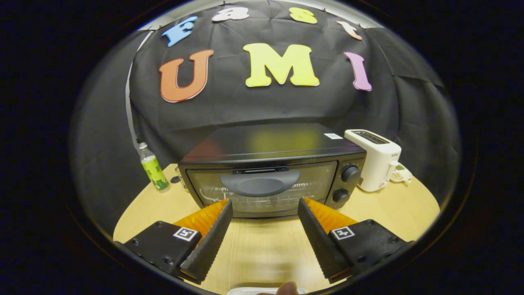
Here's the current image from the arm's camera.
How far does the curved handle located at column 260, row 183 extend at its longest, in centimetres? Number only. 9.6
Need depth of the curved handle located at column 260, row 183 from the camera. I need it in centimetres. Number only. 17.3
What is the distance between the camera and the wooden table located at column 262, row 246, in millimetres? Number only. 210
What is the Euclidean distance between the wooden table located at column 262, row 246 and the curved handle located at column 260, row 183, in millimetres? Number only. 176
